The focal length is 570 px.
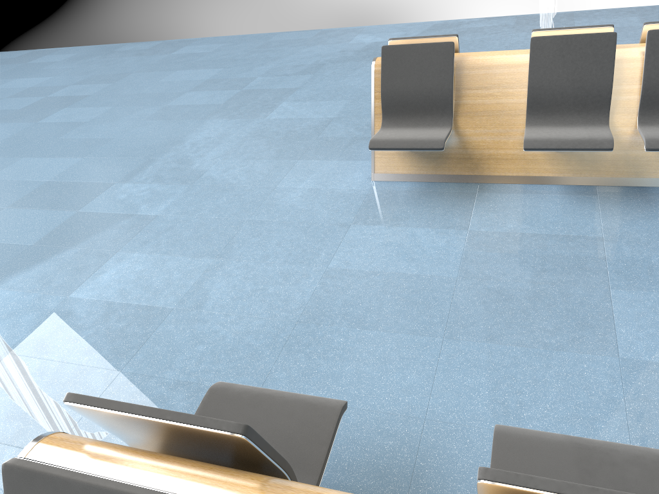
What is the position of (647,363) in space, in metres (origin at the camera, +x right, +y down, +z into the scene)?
(1.32, 0.49, 2.37)

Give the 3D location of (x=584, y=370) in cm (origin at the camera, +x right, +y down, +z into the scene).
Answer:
(107, 52, 239)

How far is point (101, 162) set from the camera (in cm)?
526

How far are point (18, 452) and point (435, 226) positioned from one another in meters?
2.47

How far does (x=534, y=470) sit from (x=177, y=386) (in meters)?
1.64

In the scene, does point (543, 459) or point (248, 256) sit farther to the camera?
point (248, 256)

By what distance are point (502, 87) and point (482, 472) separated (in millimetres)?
3198

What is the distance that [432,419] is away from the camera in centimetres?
228

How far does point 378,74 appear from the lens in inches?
158

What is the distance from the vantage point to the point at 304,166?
456 cm

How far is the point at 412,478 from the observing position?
2.06 m

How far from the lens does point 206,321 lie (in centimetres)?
301

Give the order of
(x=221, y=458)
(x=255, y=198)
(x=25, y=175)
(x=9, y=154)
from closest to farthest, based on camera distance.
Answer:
(x=221, y=458), (x=255, y=198), (x=25, y=175), (x=9, y=154)

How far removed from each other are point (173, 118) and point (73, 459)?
527 cm

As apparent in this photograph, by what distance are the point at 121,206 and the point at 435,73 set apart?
252cm

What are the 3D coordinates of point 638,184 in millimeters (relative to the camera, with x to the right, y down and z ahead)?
(1956, -397, 3610)

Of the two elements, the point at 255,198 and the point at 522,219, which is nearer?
the point at 522,219

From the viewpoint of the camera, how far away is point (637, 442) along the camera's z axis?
81.4 inches

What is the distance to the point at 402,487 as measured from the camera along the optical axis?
2.04 m

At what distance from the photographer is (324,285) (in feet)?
10.3

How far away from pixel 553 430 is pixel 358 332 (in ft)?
3.22

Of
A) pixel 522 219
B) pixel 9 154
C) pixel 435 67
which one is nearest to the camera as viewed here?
pixel 522 219

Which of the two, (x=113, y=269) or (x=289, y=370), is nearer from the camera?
(x=289, y=370)
